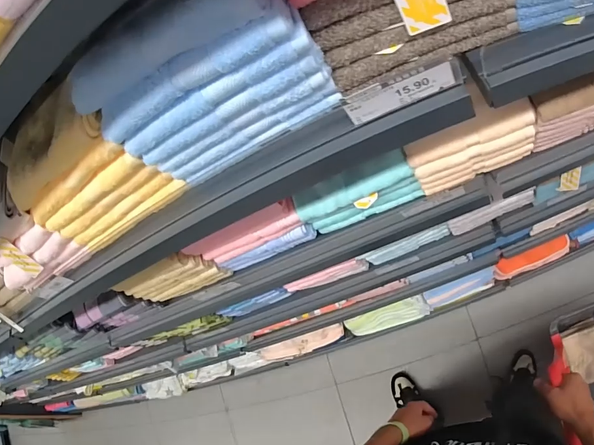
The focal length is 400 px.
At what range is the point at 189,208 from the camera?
45.2 centimetres

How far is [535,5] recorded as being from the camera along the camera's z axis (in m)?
0.28

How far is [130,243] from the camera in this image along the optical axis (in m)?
0.49

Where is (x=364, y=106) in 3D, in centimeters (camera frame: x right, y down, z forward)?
(5.7, -10.3, 34.5)

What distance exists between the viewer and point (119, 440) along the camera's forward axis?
6.483ft

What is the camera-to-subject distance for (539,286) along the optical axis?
1226 millimetres

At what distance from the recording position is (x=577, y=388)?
0.48m

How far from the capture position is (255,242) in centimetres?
62.7

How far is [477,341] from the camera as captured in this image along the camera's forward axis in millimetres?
1286

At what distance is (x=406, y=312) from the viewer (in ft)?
4.07

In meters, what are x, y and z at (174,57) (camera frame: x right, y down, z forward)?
(-0.103, -0.128, 0.292)
